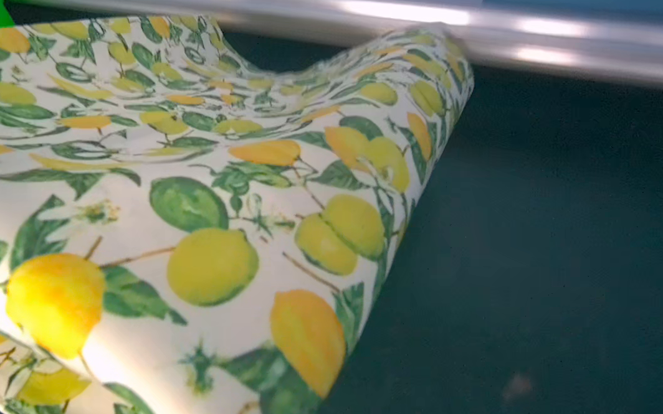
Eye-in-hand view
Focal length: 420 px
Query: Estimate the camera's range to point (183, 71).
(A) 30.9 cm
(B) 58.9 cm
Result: (A)
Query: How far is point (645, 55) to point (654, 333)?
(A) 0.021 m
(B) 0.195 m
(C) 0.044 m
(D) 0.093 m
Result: (B)
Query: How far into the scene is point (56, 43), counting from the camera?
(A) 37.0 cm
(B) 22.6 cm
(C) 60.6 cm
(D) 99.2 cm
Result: (B)
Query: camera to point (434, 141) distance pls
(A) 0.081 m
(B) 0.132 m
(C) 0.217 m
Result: (C)
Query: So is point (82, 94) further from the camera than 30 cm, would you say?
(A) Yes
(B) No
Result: (B)
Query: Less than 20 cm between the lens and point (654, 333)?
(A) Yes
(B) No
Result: (B)
